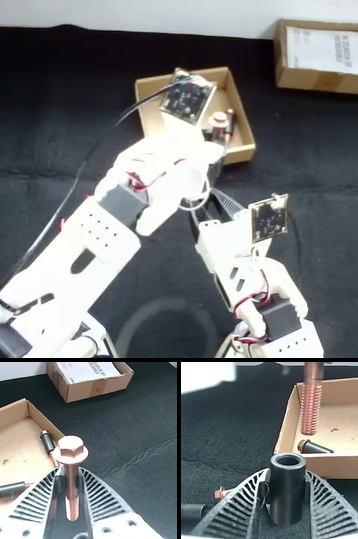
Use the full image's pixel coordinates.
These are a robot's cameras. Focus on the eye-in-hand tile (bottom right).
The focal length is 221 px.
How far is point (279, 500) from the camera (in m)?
0.121
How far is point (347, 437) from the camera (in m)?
0.306
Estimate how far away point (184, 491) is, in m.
0.295
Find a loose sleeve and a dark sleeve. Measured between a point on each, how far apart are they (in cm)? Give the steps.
Loose sleeve: pixel (190, 511), depth ≈ 24.8 cm
Dark sleeve: pixel (286, 494), depth ≈ 11.8 cm
Difference across the image ≈ 12.1 cm
Depth difference = 24.8 - 11.8 = 13.0 cm
Distance = sqrt(difference across the image^2 + depth difference^2) = sqrt(12.1^2 + 13.0^2) = 17.8 cm
